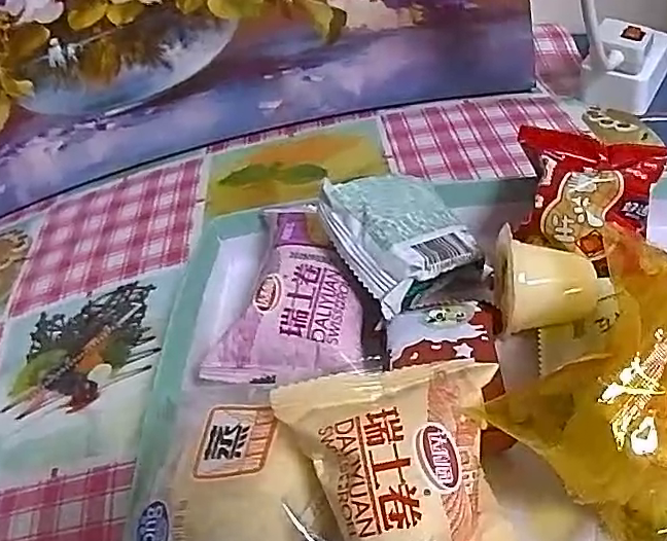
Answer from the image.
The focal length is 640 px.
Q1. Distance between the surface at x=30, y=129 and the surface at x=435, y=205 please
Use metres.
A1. The distance is about 0.330 m.

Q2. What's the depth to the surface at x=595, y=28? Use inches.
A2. That's 12.9 in.

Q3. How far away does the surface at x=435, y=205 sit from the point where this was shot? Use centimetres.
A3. It's 26.9 cm away.

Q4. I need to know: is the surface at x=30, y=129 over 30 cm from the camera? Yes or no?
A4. Yes.

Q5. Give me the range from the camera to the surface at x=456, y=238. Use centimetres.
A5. It's 25.9 cm away.

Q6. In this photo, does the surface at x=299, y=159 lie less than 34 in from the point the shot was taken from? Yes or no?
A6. Yes.

